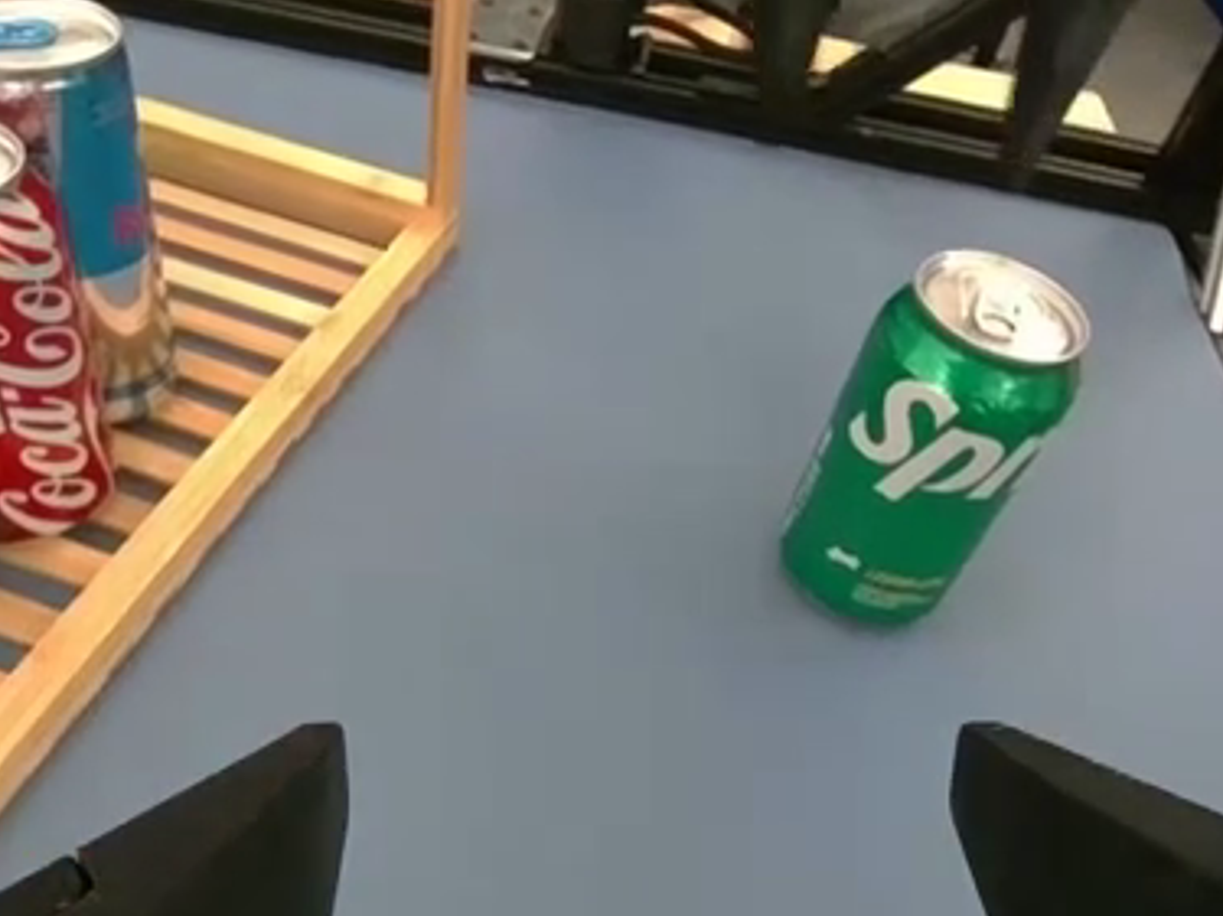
Left/right direction to push the blue-tabbed can near (x=34, y=60) to the green Sprite can near (x=960, y=386): right.
The way the green Sprite can near (x=960, y=386) must go, vertically in the frame, to land at the blue-tabbed can near (x=34, y=60) is up.
